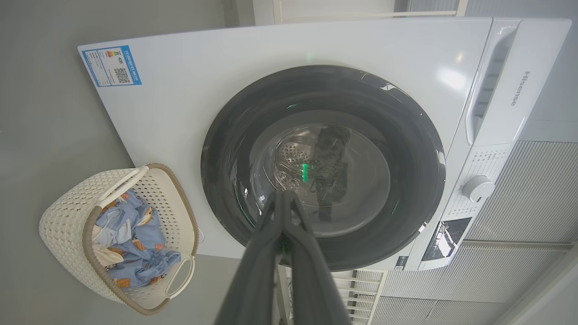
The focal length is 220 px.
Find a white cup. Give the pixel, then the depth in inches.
I can't answer that: there isn't a white cup in the photo.
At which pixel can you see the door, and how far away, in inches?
x=406, y=148, 14.9 in
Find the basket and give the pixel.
x=67, y=202
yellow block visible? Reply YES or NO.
NO.
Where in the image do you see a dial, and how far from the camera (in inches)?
x=477, y=188, 16.3 in
